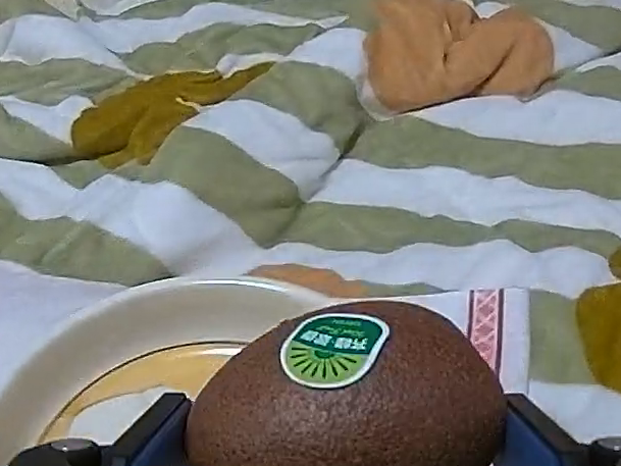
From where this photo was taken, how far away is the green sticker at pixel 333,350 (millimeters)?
125
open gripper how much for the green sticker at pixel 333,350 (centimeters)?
1.7
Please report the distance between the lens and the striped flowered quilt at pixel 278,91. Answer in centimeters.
75.6
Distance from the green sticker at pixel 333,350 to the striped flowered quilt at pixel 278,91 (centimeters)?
65.3
